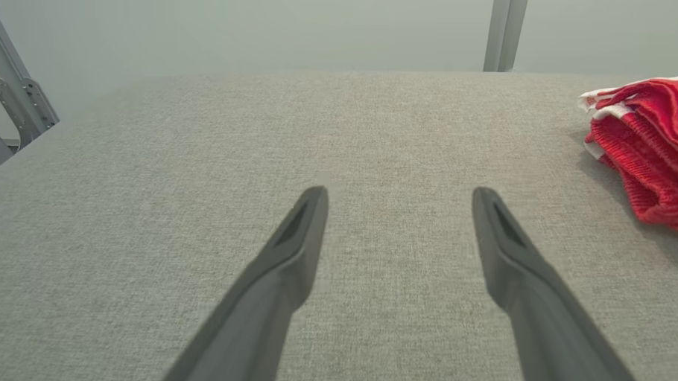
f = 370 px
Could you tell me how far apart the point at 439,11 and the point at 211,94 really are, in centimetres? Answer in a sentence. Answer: Measured in 3D, the distance from the point at 439,11 to the point at 211,94 is 48.3 cm.
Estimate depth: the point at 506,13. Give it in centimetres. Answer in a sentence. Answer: Along the camera's viewing axis, the point at 506,13 is 65.3 cm out.
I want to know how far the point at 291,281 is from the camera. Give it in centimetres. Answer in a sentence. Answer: In this image, the depth of the point at 291,281 is roughly 8.1 cm.
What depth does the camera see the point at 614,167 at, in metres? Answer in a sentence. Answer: From the lens, the point at 614,167 is about 0.241 m away.
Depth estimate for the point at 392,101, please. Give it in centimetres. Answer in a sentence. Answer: In this image, the depth of the point at 392,101 is roughly 35.2 cm.
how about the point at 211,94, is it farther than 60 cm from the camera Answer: no
